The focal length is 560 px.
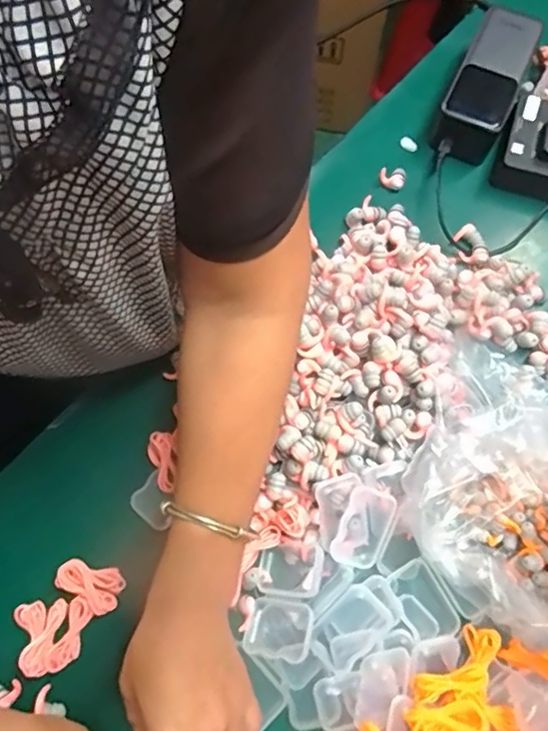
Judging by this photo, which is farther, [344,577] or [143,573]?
[143,573]

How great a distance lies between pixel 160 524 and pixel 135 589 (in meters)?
0.051

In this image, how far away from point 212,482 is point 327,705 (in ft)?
0.599

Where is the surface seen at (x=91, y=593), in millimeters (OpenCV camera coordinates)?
(-132, 165, 407)

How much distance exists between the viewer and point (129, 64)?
19.2 centimetres

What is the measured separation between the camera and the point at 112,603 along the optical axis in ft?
1.345

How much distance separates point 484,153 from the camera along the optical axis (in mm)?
492

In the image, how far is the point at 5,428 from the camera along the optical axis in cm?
49.0

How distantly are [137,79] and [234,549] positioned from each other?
10.15 inches

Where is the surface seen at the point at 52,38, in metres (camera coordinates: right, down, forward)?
(-0.069, -0.101, 0.171)

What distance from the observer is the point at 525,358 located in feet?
1.473

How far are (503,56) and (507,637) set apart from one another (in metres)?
0.461

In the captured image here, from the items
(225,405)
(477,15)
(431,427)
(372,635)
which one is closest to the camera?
(225,405)

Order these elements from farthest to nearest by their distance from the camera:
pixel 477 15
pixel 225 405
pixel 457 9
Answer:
1. pixel 457 9
2. pixel 477 15
3. pixel 225 405

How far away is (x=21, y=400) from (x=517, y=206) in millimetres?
471

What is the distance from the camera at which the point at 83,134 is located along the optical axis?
21.0 cm

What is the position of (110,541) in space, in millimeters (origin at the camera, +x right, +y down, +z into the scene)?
(-126, 135, 431)

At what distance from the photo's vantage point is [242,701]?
35.8 cm

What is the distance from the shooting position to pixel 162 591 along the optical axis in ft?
1.105

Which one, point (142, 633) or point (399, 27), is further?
point (399, 27)

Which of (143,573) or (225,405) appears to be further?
(143,573)

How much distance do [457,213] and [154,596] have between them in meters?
0.408

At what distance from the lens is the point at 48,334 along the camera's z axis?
0.328 metres
